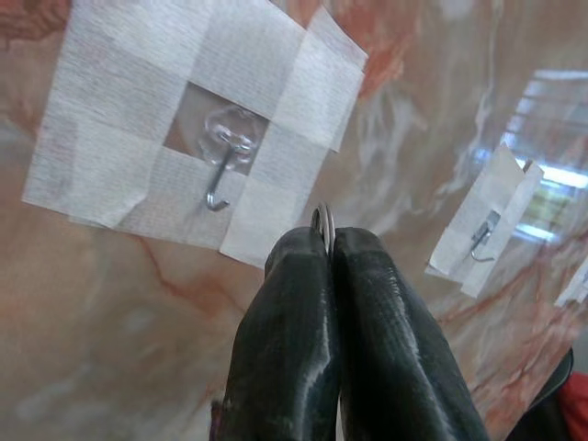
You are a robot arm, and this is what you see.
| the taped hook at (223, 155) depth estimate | 136 mm |
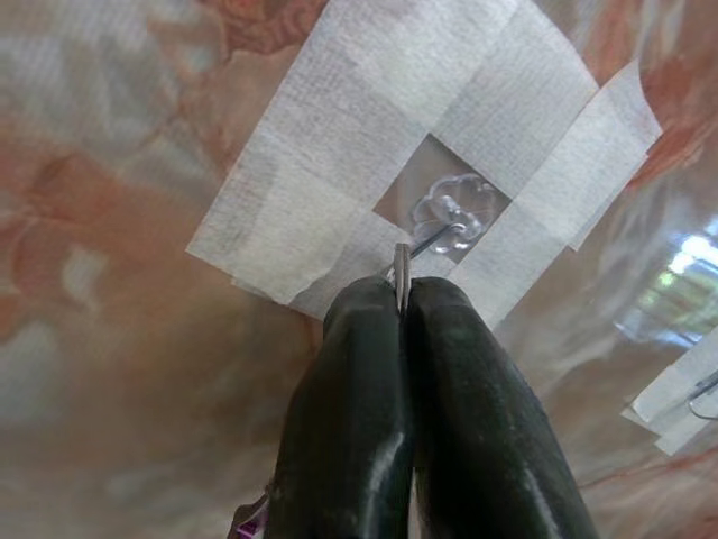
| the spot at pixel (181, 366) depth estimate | 116 mm |
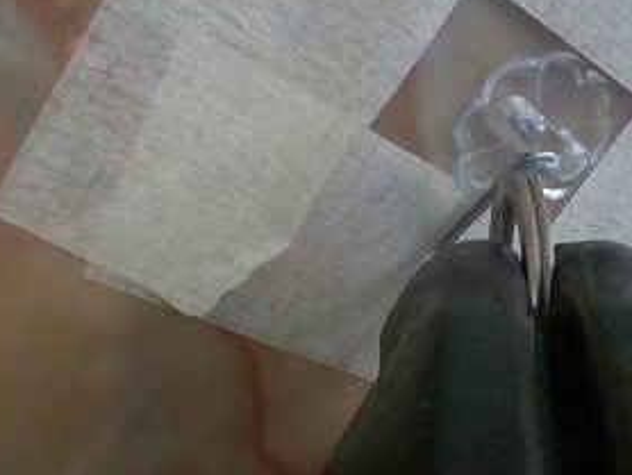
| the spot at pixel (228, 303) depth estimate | 120 mm |
